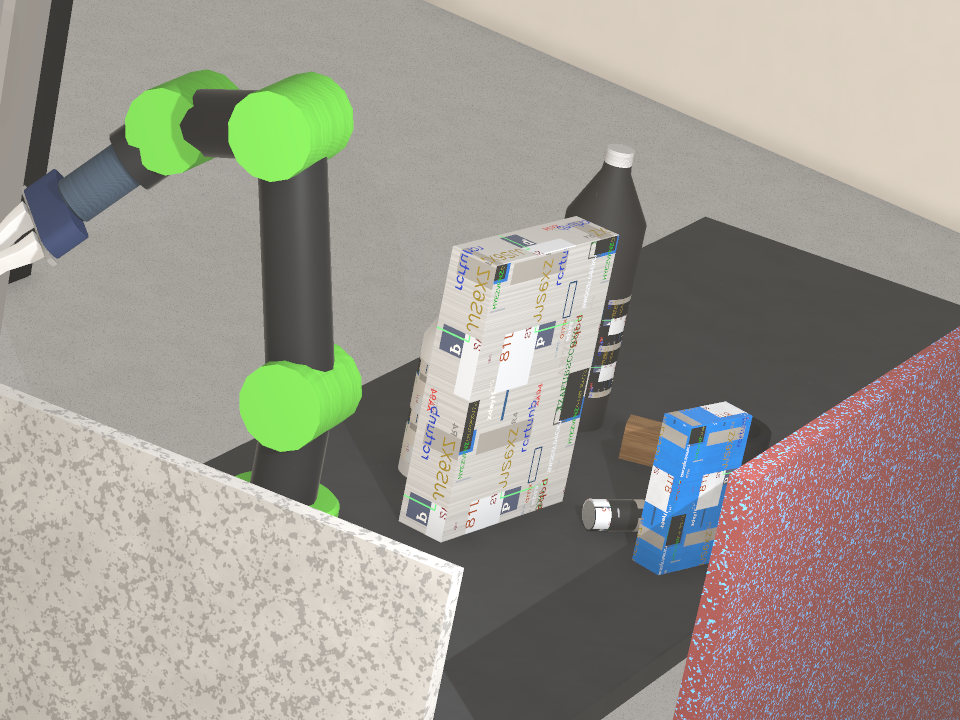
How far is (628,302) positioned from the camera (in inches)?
159.63

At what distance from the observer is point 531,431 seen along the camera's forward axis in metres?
3.794

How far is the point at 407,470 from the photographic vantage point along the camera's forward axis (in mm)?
3874

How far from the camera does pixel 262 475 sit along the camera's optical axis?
365.7 cm

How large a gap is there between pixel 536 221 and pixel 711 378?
2.445 metres

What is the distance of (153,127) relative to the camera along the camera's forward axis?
12.080 feet

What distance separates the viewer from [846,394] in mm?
4347

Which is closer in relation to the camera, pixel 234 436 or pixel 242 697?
pixel 242 697

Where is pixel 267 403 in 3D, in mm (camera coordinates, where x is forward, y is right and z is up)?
(3615, -204, -42)

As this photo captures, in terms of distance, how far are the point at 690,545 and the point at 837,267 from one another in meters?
1.060

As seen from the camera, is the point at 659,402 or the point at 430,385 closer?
the point at 430,385

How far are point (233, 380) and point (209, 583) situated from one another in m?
2.625

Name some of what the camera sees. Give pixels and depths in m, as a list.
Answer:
- battery (612, 514): 3.825 m

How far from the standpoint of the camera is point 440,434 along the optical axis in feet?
12.182

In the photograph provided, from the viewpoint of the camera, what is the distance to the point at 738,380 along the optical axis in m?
4.323

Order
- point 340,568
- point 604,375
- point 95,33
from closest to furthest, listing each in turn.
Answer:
point 340,568 → point 604,375 → point 95,33

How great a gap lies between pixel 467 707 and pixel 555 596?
0.944 ft

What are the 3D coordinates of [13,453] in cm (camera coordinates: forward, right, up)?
(321.2, -39.8, -8.0)
